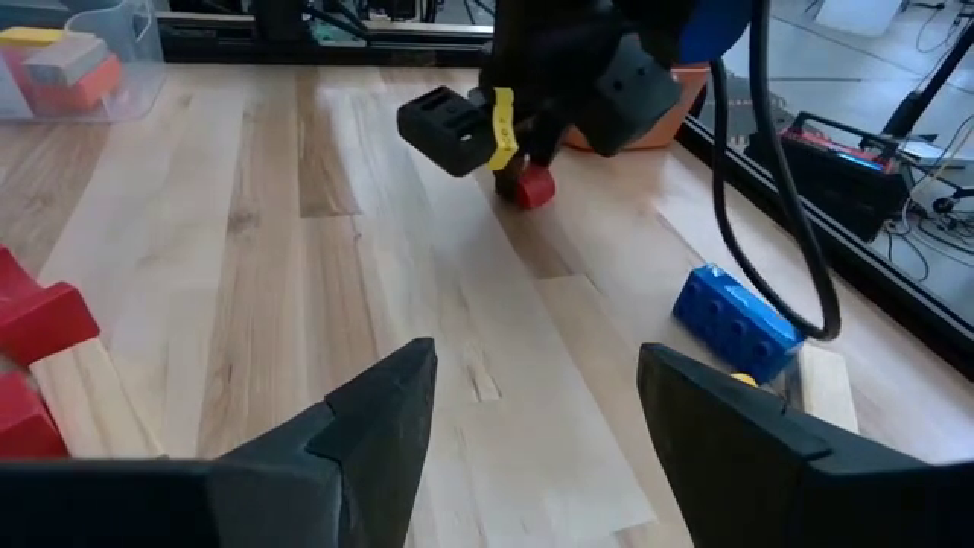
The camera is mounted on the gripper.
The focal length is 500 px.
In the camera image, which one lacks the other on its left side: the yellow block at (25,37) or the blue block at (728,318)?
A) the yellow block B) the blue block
A
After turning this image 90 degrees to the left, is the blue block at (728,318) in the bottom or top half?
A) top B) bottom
A
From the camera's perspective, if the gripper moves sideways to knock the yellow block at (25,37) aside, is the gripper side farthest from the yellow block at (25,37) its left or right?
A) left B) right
B
